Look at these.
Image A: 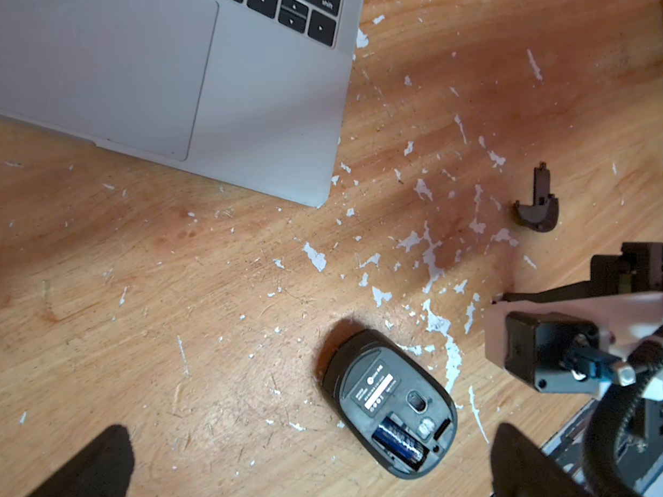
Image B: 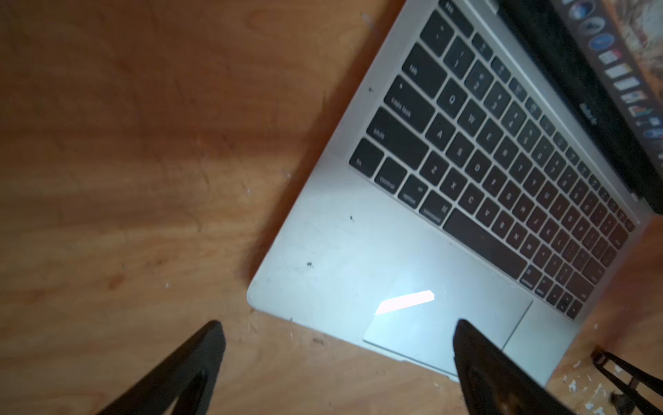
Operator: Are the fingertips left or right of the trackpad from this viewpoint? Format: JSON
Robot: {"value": "left"}
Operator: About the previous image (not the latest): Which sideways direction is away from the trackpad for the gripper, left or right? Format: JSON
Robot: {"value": "right"}
